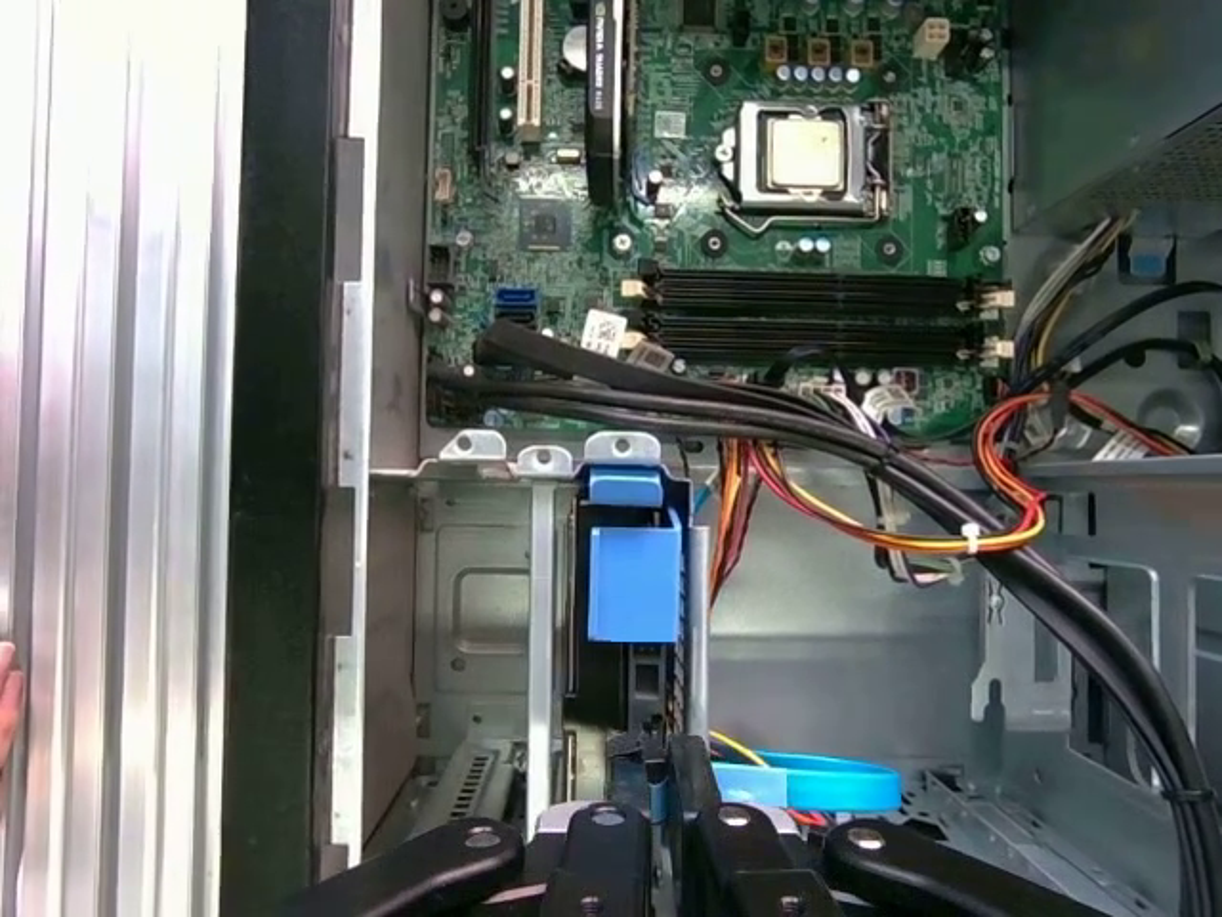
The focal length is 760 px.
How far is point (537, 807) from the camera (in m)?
0.173
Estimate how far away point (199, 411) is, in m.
0.326
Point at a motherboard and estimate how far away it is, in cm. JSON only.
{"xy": [684, 186], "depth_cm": 31.8}
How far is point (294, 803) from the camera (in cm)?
15.2
